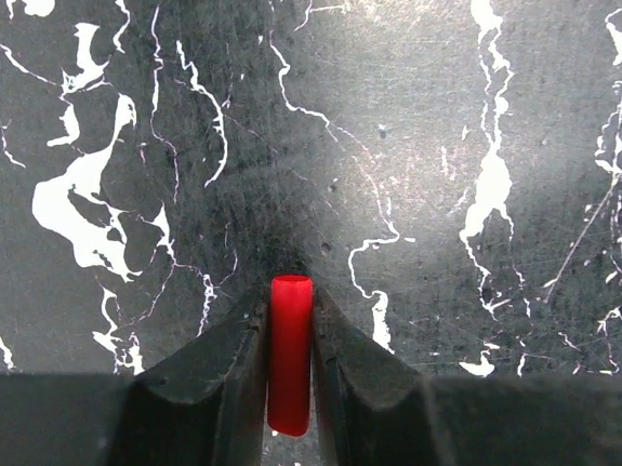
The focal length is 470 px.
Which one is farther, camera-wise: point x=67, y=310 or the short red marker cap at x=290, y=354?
point x=67, y=310
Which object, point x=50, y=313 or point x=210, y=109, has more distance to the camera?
point x=50, y=313
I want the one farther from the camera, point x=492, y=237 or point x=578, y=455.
point x=492, y=237
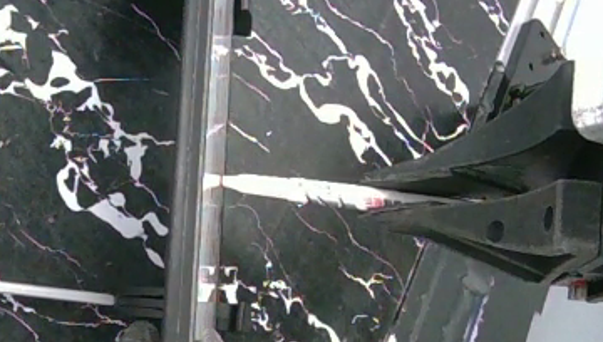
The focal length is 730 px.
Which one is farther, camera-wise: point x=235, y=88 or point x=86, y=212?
point x=235, y=88
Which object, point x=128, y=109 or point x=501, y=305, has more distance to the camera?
point x=501, y=305
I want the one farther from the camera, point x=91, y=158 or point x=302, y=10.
point x=302, y=10
